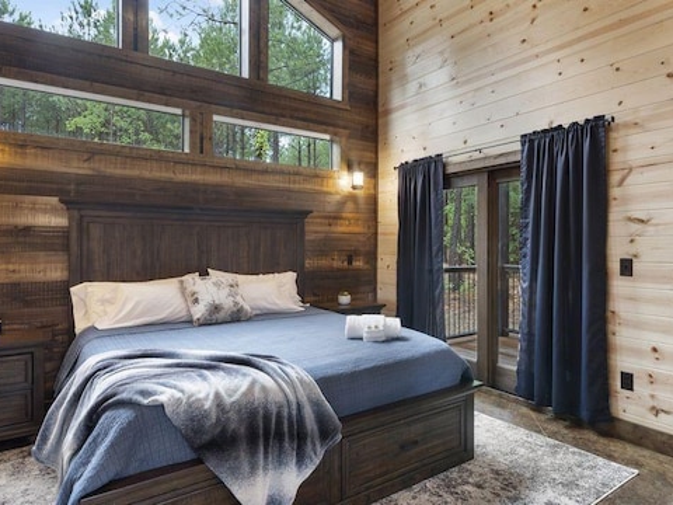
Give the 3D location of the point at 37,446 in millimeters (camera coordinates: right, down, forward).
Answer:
(-1513, 983, 2388)

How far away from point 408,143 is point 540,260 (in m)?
2.02

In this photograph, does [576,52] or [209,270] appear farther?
[209,270]

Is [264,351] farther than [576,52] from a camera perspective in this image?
No

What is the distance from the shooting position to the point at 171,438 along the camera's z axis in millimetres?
1843

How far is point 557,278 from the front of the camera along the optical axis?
3.33 m

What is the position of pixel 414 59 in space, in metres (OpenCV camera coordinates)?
(0.82, -2.02, 4.81)

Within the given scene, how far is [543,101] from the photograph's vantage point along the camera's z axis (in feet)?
11.7

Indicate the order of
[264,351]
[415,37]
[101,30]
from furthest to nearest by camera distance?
[415,37], [101,30], [264,351]

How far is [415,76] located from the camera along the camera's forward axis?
479 centimetres

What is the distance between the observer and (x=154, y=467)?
181 cm

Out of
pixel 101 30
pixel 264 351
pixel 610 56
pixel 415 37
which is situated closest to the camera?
pixel 264 351

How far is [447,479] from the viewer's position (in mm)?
2558

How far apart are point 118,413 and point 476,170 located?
136 inches

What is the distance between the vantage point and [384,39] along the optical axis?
520cm

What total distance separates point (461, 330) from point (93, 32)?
424 centimetres

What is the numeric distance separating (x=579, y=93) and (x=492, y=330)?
2.07 metres

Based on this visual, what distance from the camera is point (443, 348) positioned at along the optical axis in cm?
276

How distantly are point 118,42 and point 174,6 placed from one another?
636mm

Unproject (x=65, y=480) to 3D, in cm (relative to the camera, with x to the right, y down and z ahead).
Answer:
(-99, 84, 173)

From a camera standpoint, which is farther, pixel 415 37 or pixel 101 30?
pixel 415 37

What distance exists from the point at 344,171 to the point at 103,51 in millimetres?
2449

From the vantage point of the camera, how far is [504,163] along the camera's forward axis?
12.8 feet
